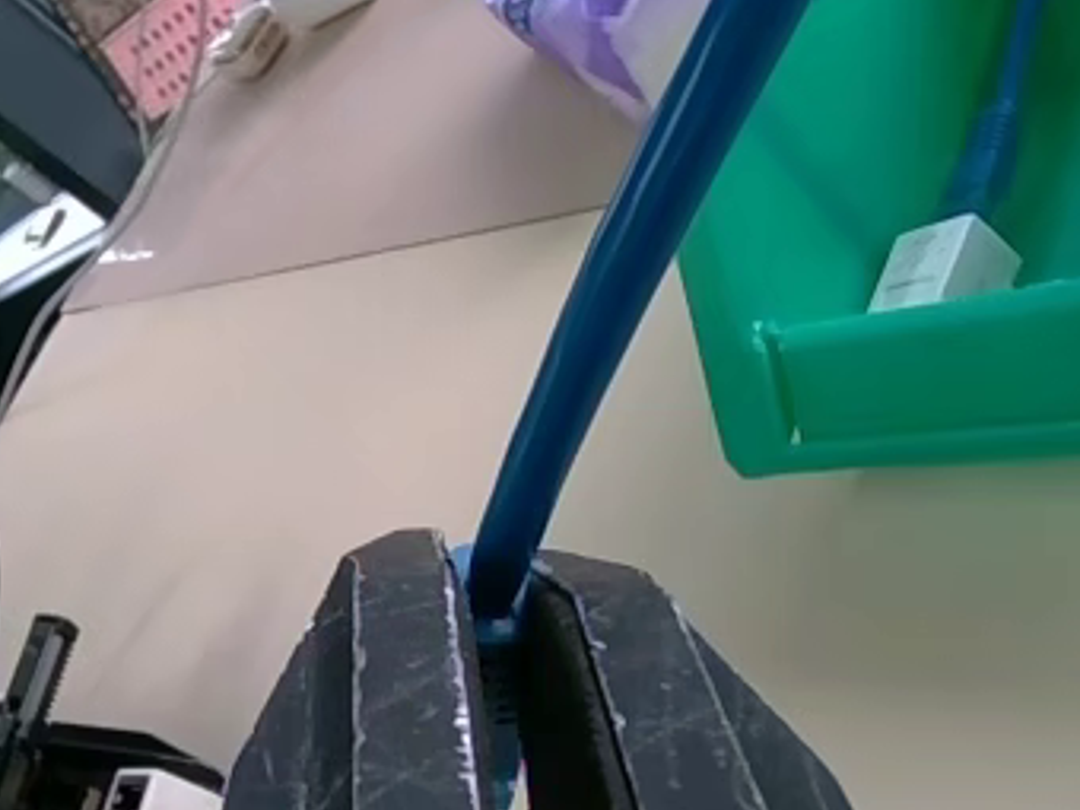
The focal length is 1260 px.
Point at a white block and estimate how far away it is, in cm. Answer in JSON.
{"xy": [948, 265], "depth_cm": 23.7}
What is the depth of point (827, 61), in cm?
24.4
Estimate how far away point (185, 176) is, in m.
0.663
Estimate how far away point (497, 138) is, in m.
0.428
